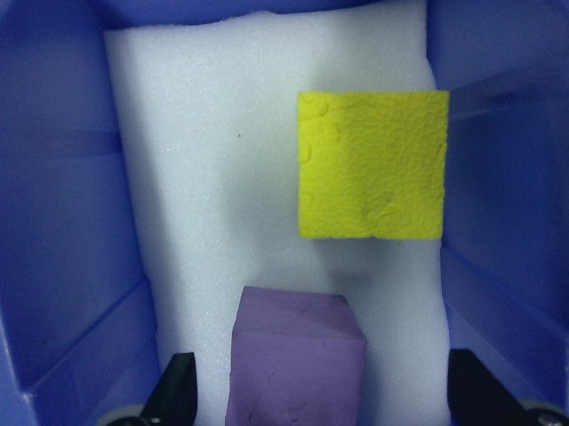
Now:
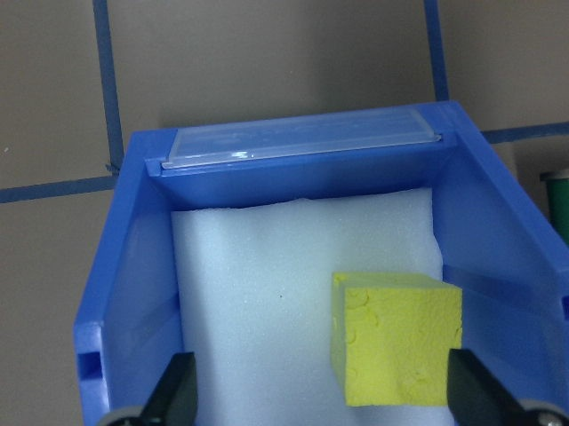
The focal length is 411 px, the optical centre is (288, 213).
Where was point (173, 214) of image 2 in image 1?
[106, 34]
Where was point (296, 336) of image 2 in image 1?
[258, 183]
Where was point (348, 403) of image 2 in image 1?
[301, 234]
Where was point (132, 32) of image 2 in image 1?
out of view
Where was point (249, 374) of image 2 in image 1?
[205, 225]
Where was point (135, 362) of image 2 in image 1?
[35, 176]
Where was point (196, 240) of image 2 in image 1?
[135, 66]
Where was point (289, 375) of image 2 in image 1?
[251, 227]
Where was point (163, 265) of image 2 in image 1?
[88, 87]
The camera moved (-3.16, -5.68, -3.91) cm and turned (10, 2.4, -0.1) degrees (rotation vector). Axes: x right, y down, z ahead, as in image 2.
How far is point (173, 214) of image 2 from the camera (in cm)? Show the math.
Match in image 1: (106, 34)
Lens distortion: small
With the camera's turn undone = (106, 34) rotated by (-10, -2.4, 0.1) degrees = (97, 111)
Shift in y = 111 - 214 = -103 px
Pixels from centre = 111 - 213 = -102 px
Depth = (focal length * move down - pixels from centre * move ahead) / shift = (411 * (-5.68) - (-102) * (-3.91)) / (-103) = (-2334.48 - 398.82) / (-103) = -2733.3 / (-103) = 26.5 cm
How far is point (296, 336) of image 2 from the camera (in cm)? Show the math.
Match in image 1: (258, 183)
Lens distortion: small
With the camera's turn undone = (258, 183) rotated by (-10, -2.4, 0.1) degrees = (240, 255)
Shift in y = 255 - 336 = -81 px
Pixels from centre = 255 - 213 = 42 px
Depth = (focal length * move down - pixels from centre * move ahead) / shift = (411 * (-5.68) - 42 * (-3.91)) / (-81) = (-2334.48 - (-164.22)) / (-81) = -2170.26 / (-81) = 26.8 cm
